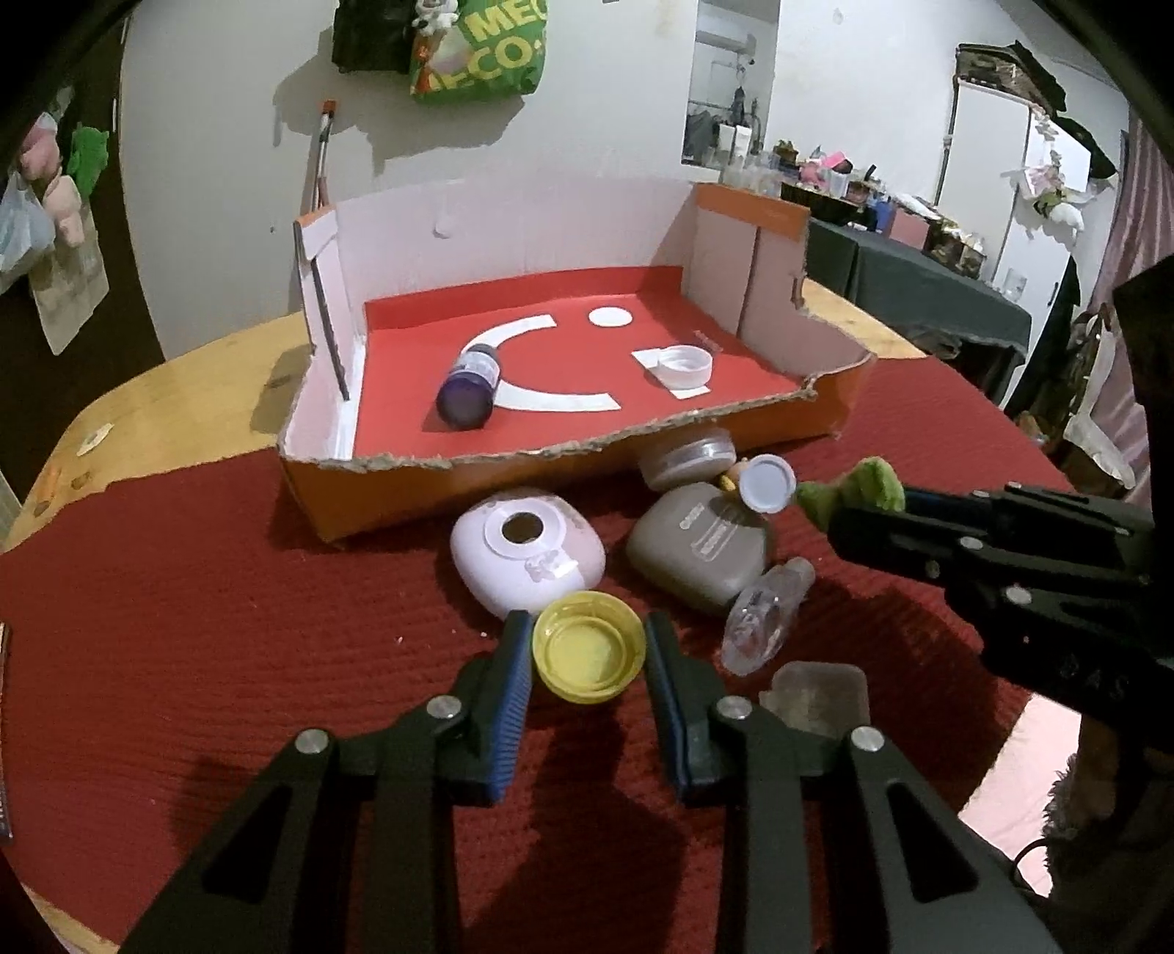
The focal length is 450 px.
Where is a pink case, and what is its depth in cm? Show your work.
Location: (526, 552)
Endpoints: (461, 579), (587, 521)
Apparent size = sqrt((587 - 461)**2 + (579 - 521)**2) = 139 px
True size ~ 4.6 cm
Distance from the camera = focal length * true size / apparent size = 450 * 4.6 / 139 = 14.9 cm
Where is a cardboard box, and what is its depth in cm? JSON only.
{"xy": [842, 388], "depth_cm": 19.1}
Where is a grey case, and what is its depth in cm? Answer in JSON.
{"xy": [700, 546], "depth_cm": 15.1}
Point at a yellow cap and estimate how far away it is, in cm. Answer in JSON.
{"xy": [589, 654], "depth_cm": 11.5}
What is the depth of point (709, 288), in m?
0.322
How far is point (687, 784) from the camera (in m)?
0.065
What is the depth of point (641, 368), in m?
0.265
